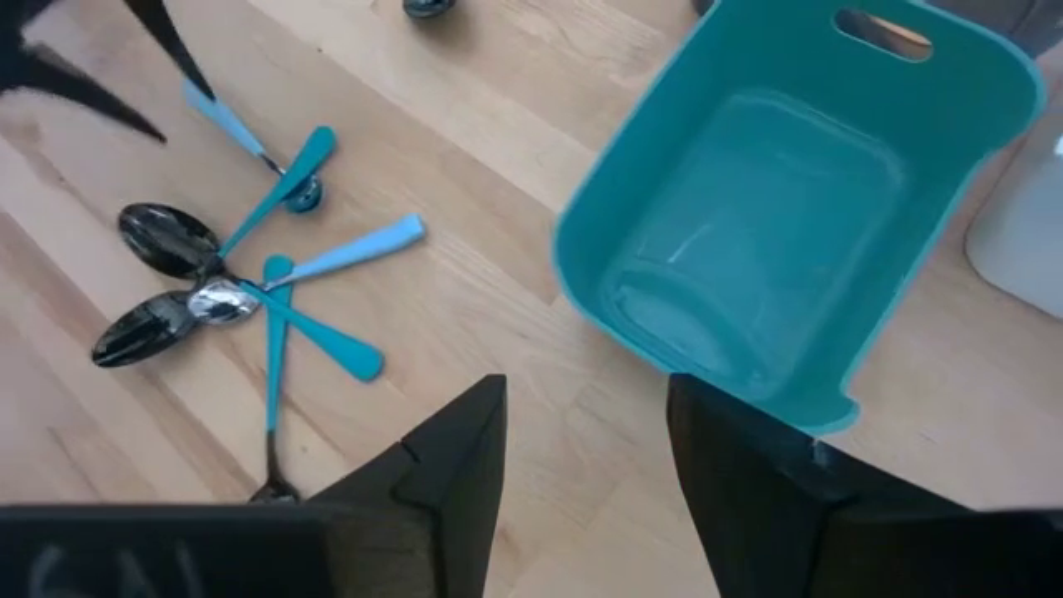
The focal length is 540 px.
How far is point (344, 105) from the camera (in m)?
0.373
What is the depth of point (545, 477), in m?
0.290
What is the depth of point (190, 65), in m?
0.319
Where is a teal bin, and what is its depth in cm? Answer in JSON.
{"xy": [631, 216], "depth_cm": 30.8}
